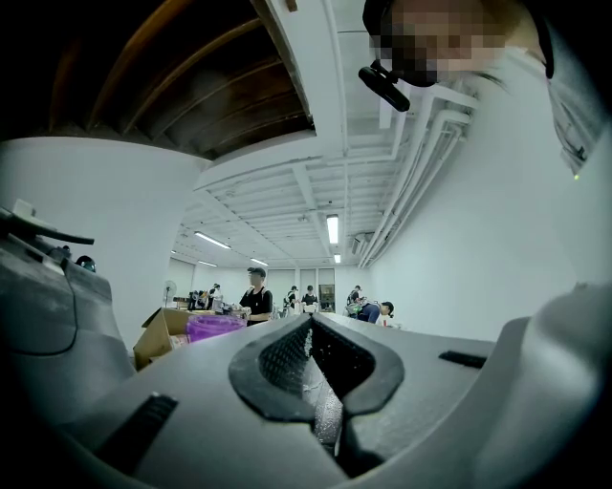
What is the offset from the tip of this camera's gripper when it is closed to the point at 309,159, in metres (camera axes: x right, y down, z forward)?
(0.017, -0.921, 1.237)

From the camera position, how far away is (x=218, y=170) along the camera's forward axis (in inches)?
56.49

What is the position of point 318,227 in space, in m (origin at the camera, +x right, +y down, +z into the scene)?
(0.245, -0.330, 2.929)

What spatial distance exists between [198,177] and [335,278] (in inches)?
181.42

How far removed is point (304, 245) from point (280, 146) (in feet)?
11.18

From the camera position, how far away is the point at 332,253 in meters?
4.60

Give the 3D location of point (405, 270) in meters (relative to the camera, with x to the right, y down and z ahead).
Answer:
(1.893, 0.517, 2.425)

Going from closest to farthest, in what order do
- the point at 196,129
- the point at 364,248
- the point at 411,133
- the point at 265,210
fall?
the point at 196,129, the point at 411,133, the point at 265,210, the point at 364,248

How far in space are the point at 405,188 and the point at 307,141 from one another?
4.340 ft

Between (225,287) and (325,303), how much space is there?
358.0 centimetres

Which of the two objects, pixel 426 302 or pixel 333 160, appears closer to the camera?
pixel 333 160

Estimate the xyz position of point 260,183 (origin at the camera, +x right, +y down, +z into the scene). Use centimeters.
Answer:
(-69.5, -90.4, 202.0)

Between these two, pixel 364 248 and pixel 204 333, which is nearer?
pixel 204 333

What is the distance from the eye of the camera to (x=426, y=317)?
162.5 centimetres

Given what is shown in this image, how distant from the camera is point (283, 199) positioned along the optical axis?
2.38 metres

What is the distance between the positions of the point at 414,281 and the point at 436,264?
2.272 ft

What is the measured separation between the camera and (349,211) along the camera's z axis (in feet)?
8.78

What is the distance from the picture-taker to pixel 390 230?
3.00 metres

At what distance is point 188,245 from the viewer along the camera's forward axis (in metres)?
4.28

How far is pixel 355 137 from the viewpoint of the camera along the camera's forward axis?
1119mm

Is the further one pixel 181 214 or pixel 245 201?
pixel 245 201

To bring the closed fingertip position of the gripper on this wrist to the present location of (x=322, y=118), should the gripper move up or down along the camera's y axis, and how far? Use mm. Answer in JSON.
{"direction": "up", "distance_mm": 1068}

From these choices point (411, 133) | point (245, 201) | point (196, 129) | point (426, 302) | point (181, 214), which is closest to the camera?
point (196, 129)

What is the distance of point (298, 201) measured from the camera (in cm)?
242.4

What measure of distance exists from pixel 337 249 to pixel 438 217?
3.01 meters

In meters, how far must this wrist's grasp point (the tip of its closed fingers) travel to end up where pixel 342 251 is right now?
4.46

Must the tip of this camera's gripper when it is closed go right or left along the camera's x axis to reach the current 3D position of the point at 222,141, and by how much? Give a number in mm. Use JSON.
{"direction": "left", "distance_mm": 831}
